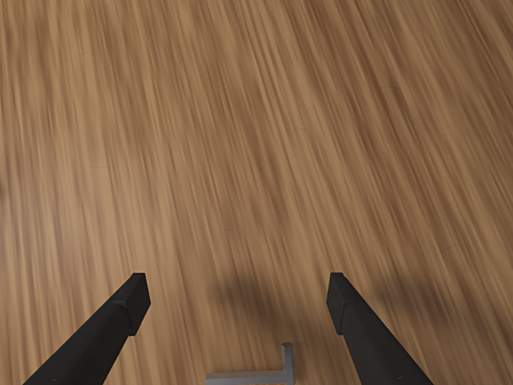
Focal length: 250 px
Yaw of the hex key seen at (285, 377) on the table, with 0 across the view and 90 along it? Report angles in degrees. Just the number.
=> 3
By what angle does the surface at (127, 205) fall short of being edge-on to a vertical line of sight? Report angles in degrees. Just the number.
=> 90
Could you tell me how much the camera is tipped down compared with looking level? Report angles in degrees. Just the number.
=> 80
